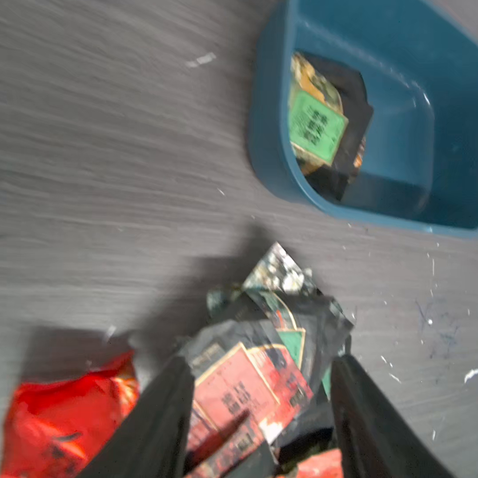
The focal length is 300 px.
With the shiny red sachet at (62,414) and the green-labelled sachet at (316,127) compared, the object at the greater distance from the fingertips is the green-labelled sachet.
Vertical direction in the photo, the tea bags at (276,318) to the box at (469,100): up.
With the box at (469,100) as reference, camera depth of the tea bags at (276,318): closer.
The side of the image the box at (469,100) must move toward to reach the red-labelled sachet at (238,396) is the left.
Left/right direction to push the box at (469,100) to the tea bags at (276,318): left.
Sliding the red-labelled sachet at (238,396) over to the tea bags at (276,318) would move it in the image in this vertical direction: up.
